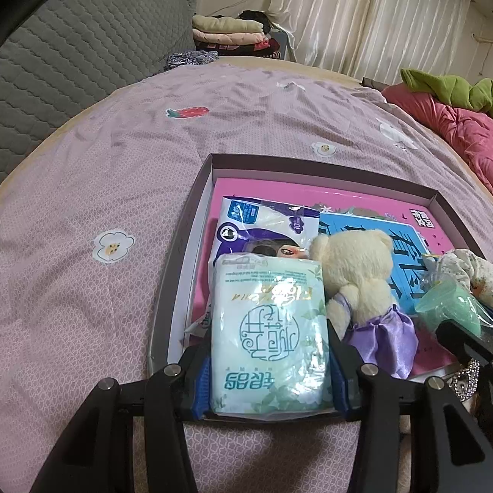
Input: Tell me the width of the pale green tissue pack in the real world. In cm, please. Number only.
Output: 5.1
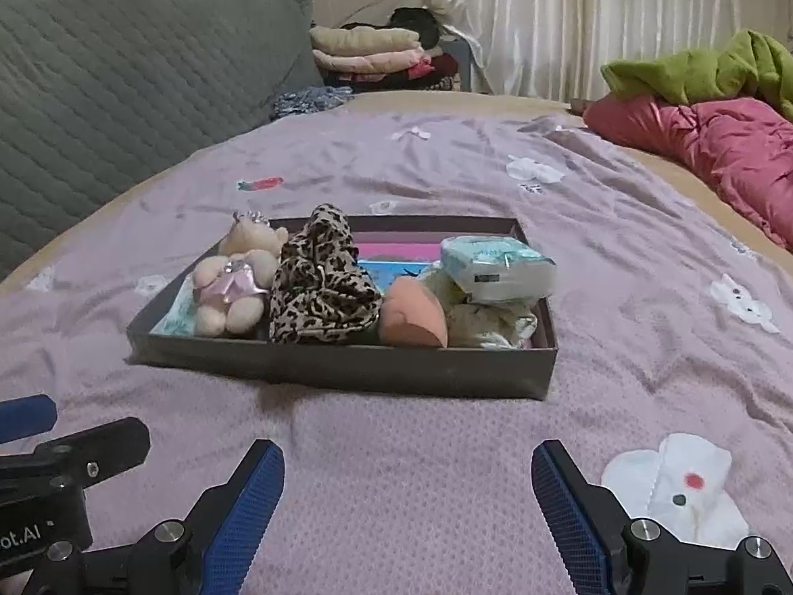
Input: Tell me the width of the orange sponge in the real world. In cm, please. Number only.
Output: 3.6
